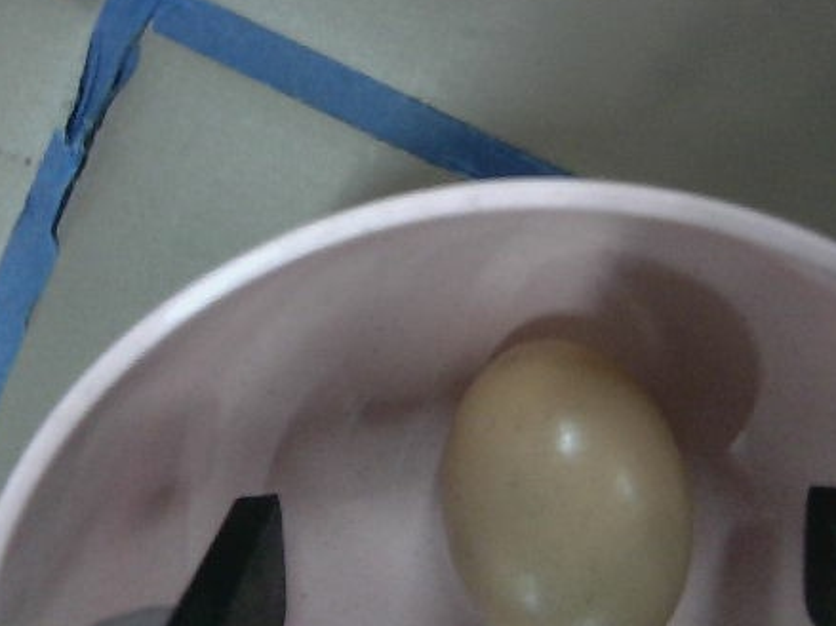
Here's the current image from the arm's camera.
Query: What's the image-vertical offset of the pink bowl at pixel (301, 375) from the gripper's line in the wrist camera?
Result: up by 2.7 centimeters
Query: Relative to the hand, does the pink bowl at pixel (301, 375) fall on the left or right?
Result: left
